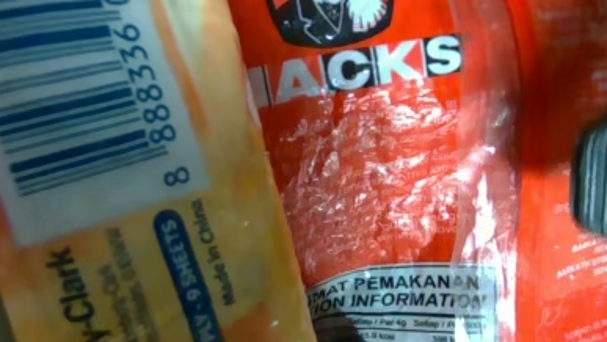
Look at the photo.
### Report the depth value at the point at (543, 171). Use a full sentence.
Seen from the camera, the point at (543, 171) lies at a depth of 8.6 cm.

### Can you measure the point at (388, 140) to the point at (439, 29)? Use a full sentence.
distance from the point at (388, 140) to the point at (439, 29) is roughly 1.8 cm

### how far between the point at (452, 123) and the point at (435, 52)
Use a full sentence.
The segment joining the point at (452, 123) and the point at (435, 52) has a length of 1.1 cm.

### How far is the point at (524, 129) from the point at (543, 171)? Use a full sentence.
The point at (524, 129) and the point at (543, 171) are 0.9 cm apart.

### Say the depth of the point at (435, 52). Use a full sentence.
Judging by eye, the point at (435, 52) is 7.5 cm from the camera.

